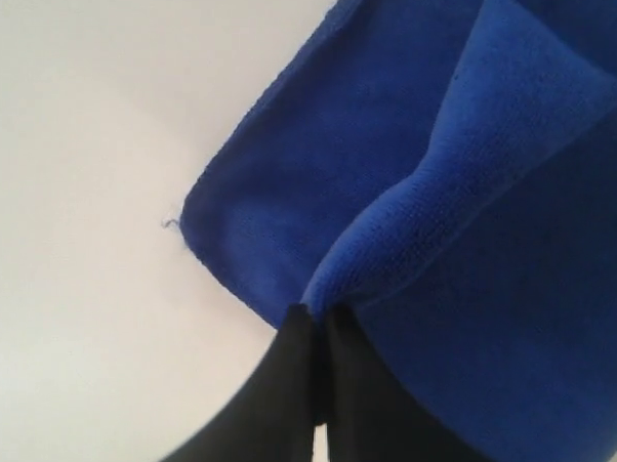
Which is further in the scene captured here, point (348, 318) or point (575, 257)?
point (575, 257)

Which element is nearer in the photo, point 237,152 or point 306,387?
point 306,387

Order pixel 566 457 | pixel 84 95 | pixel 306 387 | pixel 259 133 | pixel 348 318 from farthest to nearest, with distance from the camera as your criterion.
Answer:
pixel 84 95 → pixel 259 133 → pixel 566 457 → pixel 348 318 → pixel 306 387

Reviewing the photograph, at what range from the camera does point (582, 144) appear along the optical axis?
0.188m

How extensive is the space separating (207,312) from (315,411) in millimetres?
140

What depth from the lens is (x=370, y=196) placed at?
0.208 m

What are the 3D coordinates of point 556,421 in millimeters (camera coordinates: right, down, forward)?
(88, 68, 184)

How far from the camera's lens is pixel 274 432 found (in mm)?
70

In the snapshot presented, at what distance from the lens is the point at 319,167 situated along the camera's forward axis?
214 mm

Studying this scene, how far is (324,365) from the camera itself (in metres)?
0.101

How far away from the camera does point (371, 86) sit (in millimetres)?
213

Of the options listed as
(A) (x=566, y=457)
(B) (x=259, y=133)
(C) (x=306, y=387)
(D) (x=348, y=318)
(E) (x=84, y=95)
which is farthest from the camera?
(E) (x=84, y=95)

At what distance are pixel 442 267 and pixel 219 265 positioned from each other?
9.5 cm

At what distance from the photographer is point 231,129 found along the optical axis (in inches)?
9.42

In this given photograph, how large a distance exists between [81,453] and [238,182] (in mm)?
144

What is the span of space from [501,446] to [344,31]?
174 millimetres

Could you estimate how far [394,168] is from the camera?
207mm

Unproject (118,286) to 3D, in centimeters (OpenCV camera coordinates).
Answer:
(-9.1, 2.6, 24.6)

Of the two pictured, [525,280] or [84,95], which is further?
[84,95]

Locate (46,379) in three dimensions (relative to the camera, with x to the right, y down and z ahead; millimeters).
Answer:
(-126, 71, 249)

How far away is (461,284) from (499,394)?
0.136 ft

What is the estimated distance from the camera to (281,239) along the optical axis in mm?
215

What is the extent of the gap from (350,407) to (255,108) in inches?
6.88
